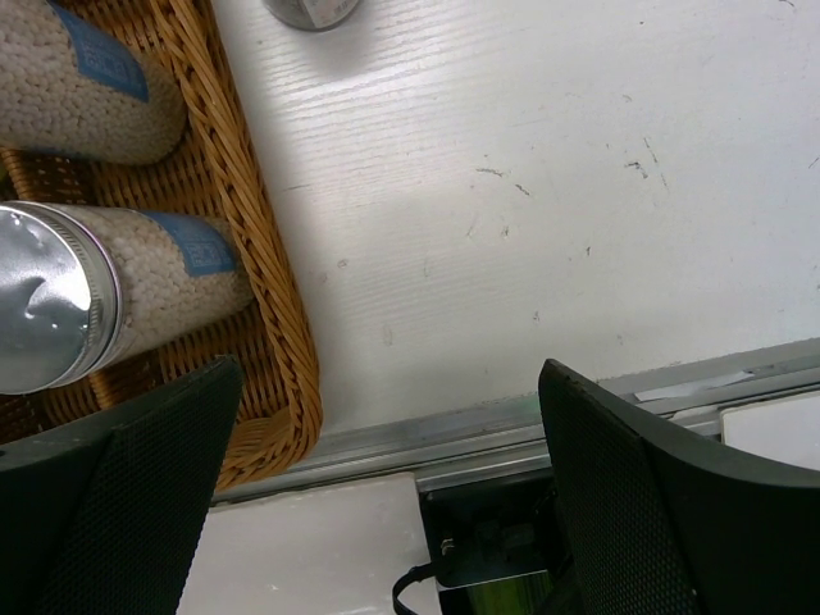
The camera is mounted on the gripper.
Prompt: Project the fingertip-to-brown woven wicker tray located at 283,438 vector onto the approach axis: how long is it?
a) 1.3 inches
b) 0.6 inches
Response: a) 1.3 inches

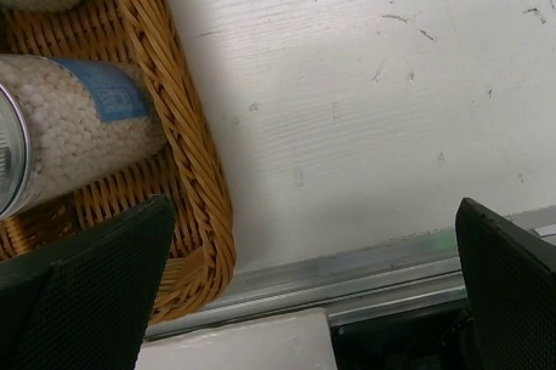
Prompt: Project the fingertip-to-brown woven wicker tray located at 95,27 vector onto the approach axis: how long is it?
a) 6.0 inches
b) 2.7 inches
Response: a) 6.0 inches

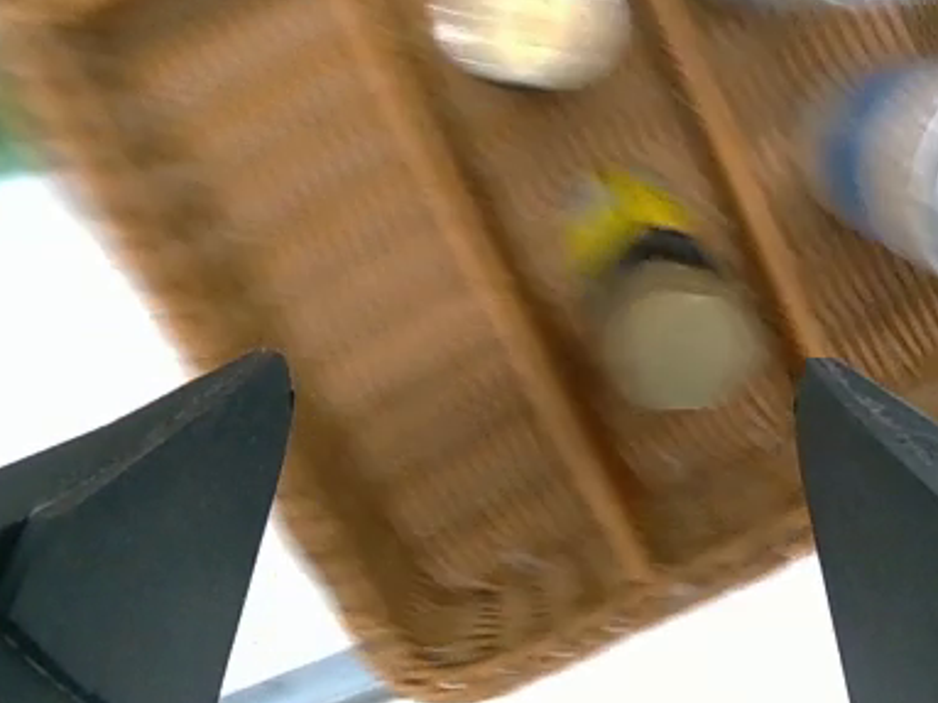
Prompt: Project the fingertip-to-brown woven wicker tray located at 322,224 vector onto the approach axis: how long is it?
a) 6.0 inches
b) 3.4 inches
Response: a) 6.0 inches

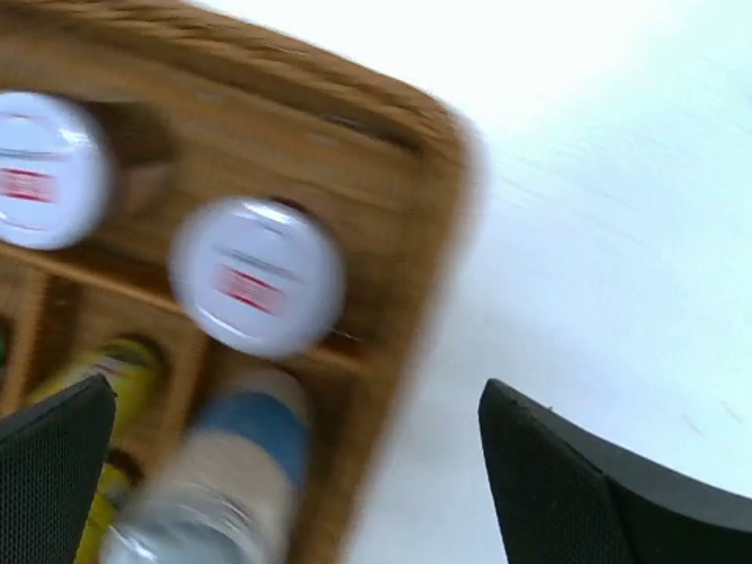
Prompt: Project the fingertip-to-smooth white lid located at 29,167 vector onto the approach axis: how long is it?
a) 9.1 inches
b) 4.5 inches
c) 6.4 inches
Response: b) 4.5 inches

